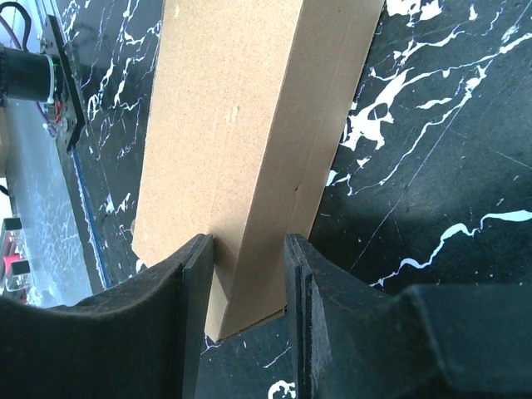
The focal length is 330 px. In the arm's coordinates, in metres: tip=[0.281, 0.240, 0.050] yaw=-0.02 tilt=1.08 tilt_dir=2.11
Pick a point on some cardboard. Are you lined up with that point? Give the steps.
Cardboard: at (258, 76)
Going straight down, the gripper lands at: (248, 239)
Offset right in the image ≈ 0.023 m
Offset up in the image ≈ 0.064 m
Image right, in the arm's axes = (cos(yaw), sin(yaw)) = (cos(-0.02), sin(-0.02)) = (1.000, -0.020)
Image up, in the arm's axes = (-sin(yaw), cos(yaw)) = (0.020, 1.000)
Move = offset right × image right + offset up × image up = 0.023 × (1.000, -0.020) + 0.064 × (0.020, 1.000) = (0.024, 0.064) m
New position = tip + move = (0.281, 0.240) + (0.024, 0.064) = (0.305, 0.304) m
Length of the move = √(0.024² + 0.064²) = 0.068 m
Lined up (within 0.02 m)? 0.068 ≥ 0.02, so no
